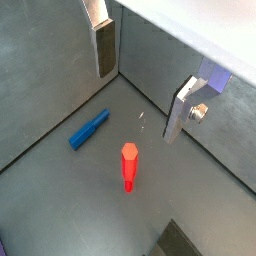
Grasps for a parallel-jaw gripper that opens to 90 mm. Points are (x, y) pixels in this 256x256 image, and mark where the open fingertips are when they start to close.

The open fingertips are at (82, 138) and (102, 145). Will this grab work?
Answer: No

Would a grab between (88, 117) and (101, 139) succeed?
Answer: Yes

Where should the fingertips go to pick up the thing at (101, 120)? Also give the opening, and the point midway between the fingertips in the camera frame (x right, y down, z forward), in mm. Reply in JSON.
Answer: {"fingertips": [[78, 123], [99, 143]], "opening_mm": 66, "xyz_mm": [-81, 7, 347]}

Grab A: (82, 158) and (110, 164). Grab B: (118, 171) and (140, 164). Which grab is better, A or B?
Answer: B

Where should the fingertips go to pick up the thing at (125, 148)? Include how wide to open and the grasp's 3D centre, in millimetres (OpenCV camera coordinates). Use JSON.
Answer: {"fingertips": [[114, 163], [143, 165]], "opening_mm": 44, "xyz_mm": [7, 41, 241]}

